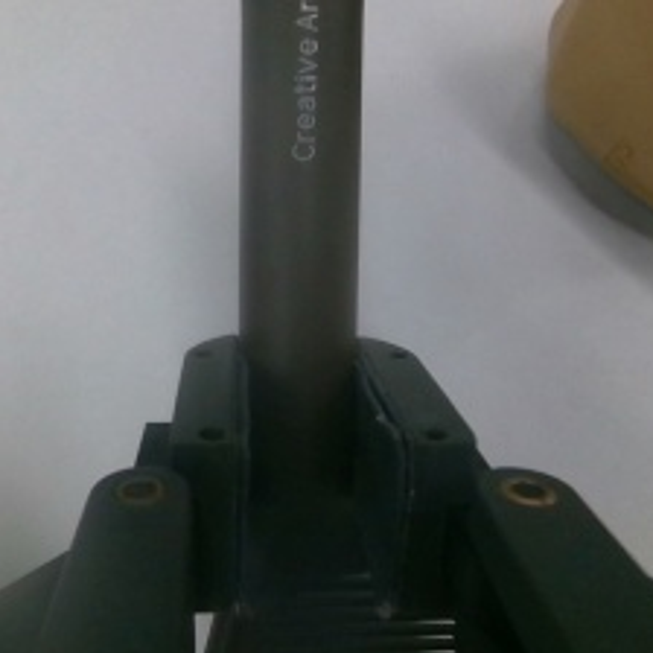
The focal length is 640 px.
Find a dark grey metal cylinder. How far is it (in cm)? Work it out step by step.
Position in the image: (301, 33)
Endpoints: (243, 248), (357, 249)
Size in pixels = sqrt((357 - 243)^2 + (249 - 248)^2) = 114 px
Physical size ≈ 1.4 cm
Distance = focal length * physical size / size in pixels = 640 * 1.4 / 114 = 7.9 cm
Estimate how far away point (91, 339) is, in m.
0.188
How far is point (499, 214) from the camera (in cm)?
17.9
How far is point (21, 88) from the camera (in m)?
0.220
